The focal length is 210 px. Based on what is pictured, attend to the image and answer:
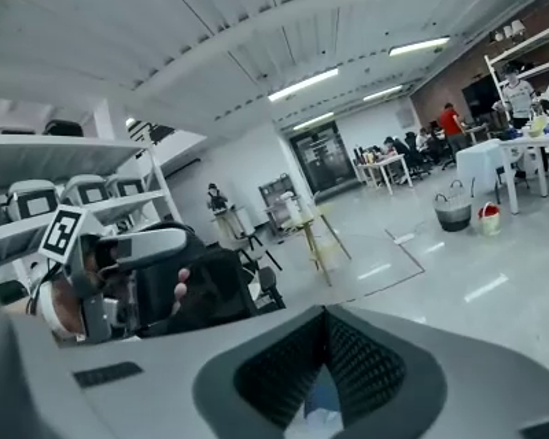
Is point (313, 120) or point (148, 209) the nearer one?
point (148, 209)

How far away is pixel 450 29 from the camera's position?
213.4cm

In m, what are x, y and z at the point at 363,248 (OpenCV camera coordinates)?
(1.086, 0.385, 2.406)

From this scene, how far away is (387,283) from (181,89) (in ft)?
11.603

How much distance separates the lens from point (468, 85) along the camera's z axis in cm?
268.8

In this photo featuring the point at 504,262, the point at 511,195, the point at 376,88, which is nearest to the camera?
the point at 504,262

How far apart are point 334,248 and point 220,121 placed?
3.707 m

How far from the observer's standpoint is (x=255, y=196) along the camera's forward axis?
15.894ft

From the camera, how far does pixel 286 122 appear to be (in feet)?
15.472

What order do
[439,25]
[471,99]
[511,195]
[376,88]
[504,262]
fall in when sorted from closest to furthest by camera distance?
[504,262]
[511,195]
[439,25]
[471,99]
[376,88]

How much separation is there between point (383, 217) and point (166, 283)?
3.144 m

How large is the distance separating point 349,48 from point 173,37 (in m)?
2.887

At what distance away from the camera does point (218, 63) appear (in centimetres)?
238.9

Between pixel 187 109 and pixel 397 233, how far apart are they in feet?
12.540

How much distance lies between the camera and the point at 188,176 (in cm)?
497.8

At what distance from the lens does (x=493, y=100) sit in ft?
7.374

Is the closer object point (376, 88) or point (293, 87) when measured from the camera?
point (293, 87)

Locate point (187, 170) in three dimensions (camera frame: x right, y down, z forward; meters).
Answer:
(-2.137, -1.140, 4.961)

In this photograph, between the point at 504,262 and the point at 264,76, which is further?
the point at 264,76

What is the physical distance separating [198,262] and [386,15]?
12.551 feet

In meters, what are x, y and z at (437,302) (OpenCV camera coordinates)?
(1.069, 0.602, 1.085)

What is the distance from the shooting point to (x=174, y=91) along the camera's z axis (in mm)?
2626

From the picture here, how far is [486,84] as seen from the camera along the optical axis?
2207mm
